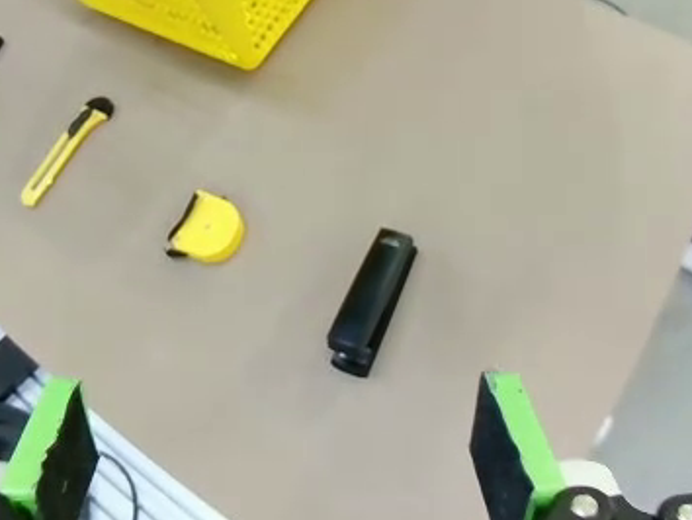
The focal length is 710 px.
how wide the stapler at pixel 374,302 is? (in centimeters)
3.8 cm
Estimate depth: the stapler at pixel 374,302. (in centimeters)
53.6 cm
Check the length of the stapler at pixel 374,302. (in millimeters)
119 mm
